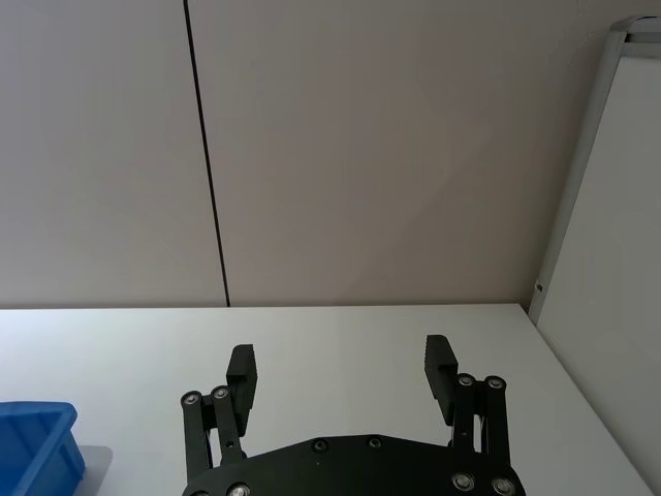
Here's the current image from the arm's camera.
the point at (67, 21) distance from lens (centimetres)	41.4
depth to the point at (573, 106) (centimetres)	46.3
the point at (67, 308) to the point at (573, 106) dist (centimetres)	71.8
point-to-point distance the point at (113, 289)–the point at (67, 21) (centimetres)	33.8
